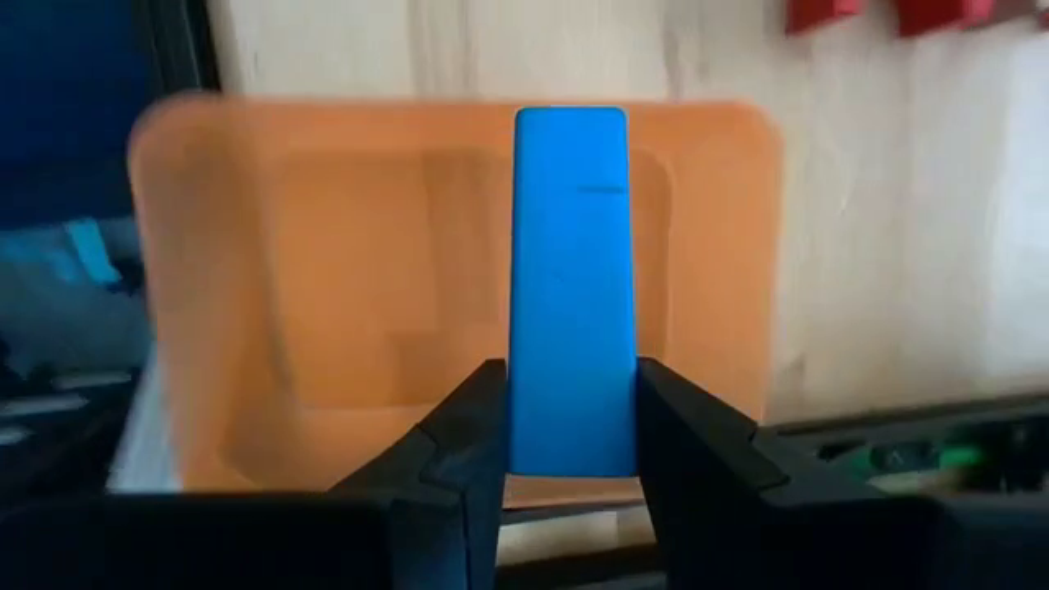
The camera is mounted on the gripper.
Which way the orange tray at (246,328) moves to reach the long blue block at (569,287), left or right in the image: right.
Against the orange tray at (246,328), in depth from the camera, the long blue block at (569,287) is closer.
